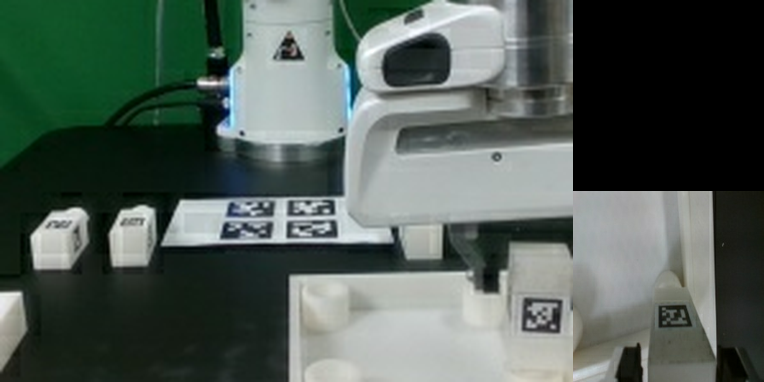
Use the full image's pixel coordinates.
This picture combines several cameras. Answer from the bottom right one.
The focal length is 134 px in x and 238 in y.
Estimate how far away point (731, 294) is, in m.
0.168
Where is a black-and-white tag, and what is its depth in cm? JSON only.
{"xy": [675, 316], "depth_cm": 8.9}
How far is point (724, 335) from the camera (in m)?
0.176
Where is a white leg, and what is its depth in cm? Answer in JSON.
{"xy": [677, 349], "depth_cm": 6.8}
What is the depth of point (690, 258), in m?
0.126
